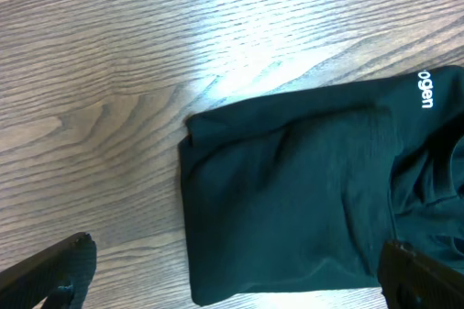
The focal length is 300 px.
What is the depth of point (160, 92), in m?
0.243
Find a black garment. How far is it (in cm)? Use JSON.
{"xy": [332, 170], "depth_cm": 22.3}
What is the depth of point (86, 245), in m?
0.091
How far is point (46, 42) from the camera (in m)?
0.225
